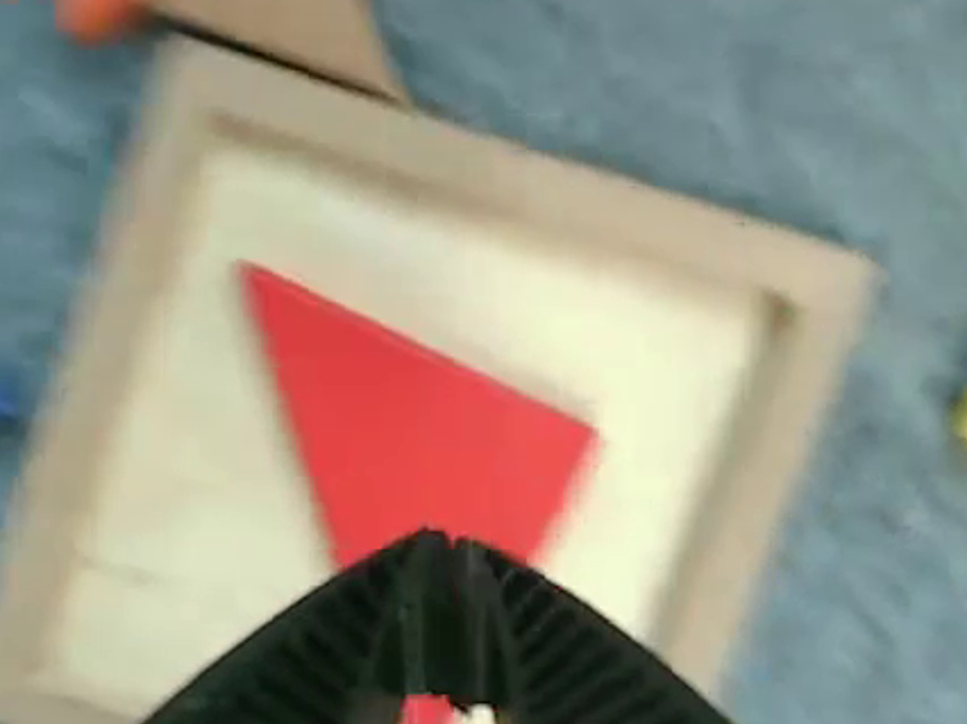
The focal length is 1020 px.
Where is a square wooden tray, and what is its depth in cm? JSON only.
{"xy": [688, 323], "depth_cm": 17.0}
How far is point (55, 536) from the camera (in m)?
0.174
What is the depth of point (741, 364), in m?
0.171
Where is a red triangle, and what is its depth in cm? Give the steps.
Location: (411, 441)
Endpoints: (329, 537), (421, 347)
Apparent size = sqrt((421 - 329)^2 + (537 - 347)^2) = 211 px
Physical size ≈ 3.6 cm
Distance from the camera = focal length * physical size / apparent size = 1020 * 3.6 / 211 = 17.4 cm
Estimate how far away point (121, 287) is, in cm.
17.3
